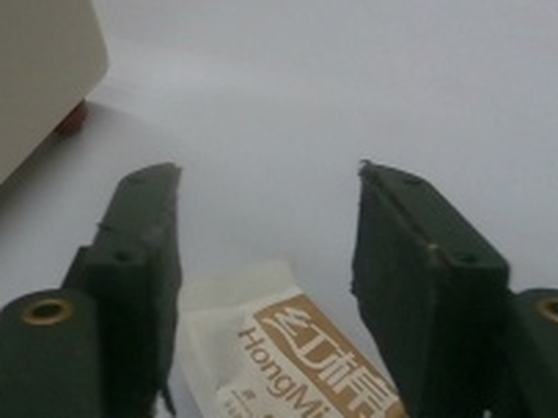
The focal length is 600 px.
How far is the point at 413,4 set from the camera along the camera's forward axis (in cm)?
25.8

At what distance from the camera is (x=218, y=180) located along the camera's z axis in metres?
0.200

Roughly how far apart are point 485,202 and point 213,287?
0.092 m

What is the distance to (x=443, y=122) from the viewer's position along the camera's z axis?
0.212m

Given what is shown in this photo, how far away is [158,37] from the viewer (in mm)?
252

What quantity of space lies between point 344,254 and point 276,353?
0.044 meters

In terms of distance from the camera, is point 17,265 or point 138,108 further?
point 138,108

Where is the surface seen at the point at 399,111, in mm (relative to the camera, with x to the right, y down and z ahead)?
(42, -35, 217)

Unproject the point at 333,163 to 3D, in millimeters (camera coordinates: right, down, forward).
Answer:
(18, -15, 203)

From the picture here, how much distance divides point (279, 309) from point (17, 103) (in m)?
0.099

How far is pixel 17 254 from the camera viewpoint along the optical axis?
0.601ft

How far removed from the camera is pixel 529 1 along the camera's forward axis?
0.256 meters

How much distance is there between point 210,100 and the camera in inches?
8.87

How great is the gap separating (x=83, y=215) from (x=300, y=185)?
72 mm

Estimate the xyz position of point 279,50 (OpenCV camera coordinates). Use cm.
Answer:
(0.0, -6.5, 24.2)

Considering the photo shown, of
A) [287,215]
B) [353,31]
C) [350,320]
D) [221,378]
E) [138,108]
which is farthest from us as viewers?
[353,31]

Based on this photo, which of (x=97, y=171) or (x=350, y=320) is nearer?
(x=350, y=320)

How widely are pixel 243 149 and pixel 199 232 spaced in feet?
0.122

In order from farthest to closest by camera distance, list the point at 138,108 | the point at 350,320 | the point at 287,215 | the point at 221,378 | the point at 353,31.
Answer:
the point at 353,31 → the point at 138,108 → the point at 287,215 → the point at 350,320 → the point at 221,378

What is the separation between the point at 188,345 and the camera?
0.139 m

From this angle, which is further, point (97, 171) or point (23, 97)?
point (97, 171)

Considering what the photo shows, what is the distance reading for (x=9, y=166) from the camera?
0.586 ft

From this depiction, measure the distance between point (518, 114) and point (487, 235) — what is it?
0.181ft
